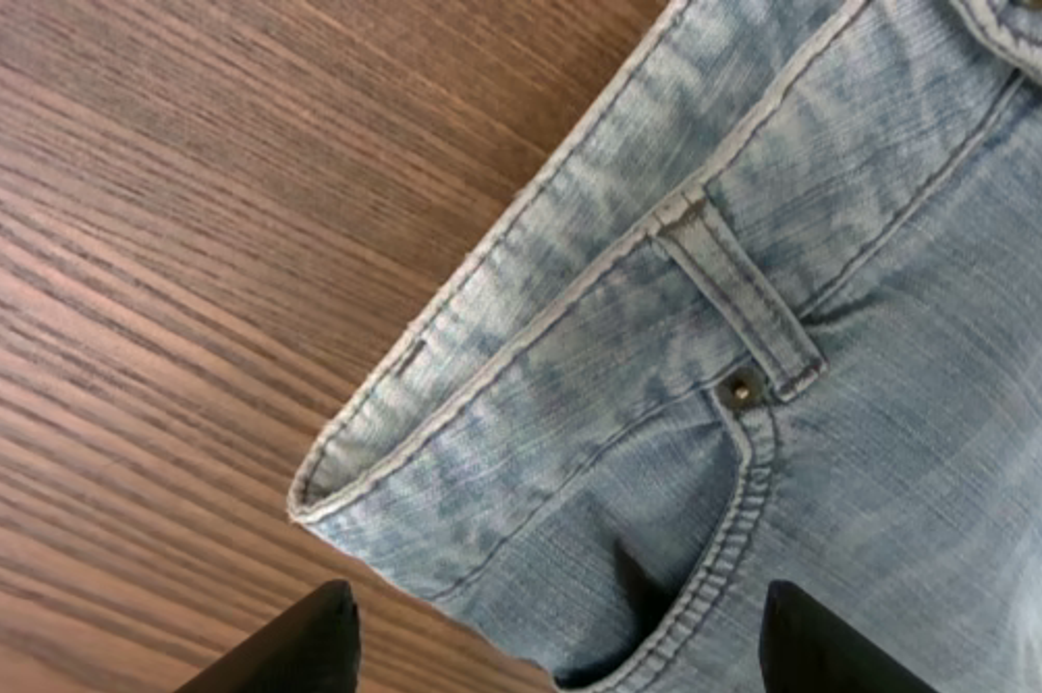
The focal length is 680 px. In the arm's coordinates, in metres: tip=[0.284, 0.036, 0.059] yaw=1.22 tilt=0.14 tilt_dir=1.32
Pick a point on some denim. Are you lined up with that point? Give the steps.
Denim: at (870, 210)
Where the gripper would land: (517, 384)
Error right in the picture ≈ 0.083 m
Error up in the picture ≈ 0.040 m
Picture right, in the arm's axes = (cos(yaw), sin(yaw)) = (cos(1.22), sin(1.22)) = (0.344, 0.939)
Picture up, in the arm's axes = (-sin(yaw), cos(yaw)) = (-0.939, 0.344)
Move = error right × picture right + error up × picture up = 0.083 × (0.344, 0.939) + 0.040 × (-0.939, 0.344) = (-0.009, 0.092) m
Goal = tip + move = (0.284, 0.036) + (-0.009, 0.092) = (0.275, 0.128) m
Distance to move = √((-0.009)² + 0.092²) = 0.092 m
Lined up (within 0.02 m)? 0.092 ≥ 0.02, so no
